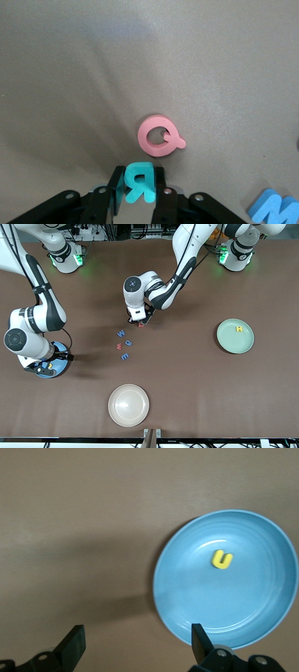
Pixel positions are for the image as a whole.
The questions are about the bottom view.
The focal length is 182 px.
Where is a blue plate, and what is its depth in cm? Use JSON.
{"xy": [261, 602], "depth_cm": 26.5}
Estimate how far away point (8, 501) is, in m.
0.233
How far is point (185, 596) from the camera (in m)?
0.261
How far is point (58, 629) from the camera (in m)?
0.268
